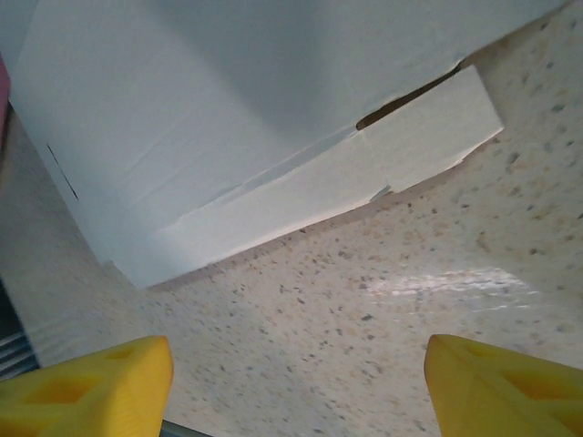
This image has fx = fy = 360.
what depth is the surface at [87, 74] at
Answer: 180 mm or so.
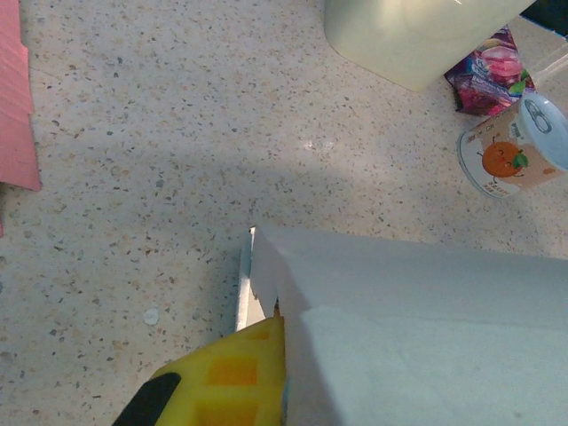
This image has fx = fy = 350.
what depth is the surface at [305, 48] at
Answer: 287 mm or so.
